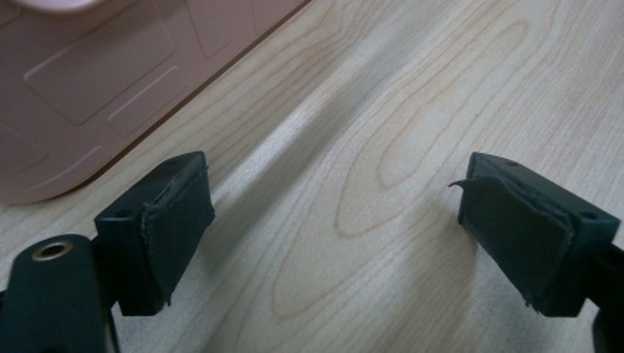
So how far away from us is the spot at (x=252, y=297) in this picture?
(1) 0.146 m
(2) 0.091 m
2
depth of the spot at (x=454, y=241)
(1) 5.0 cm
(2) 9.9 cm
2
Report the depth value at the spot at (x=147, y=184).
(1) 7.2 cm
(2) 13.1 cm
1
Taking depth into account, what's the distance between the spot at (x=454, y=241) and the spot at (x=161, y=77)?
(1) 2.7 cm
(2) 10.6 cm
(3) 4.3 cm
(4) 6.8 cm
2
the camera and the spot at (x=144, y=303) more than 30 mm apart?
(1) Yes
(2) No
1
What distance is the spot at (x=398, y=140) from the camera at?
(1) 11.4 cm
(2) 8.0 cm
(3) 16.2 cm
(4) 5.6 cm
1
